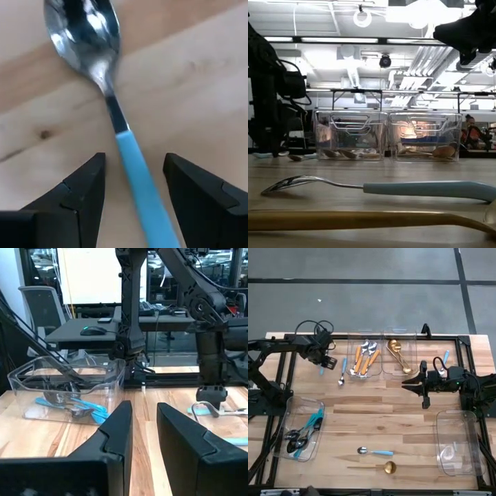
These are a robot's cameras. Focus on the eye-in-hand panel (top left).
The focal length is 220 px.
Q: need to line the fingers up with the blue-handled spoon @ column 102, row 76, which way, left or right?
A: left
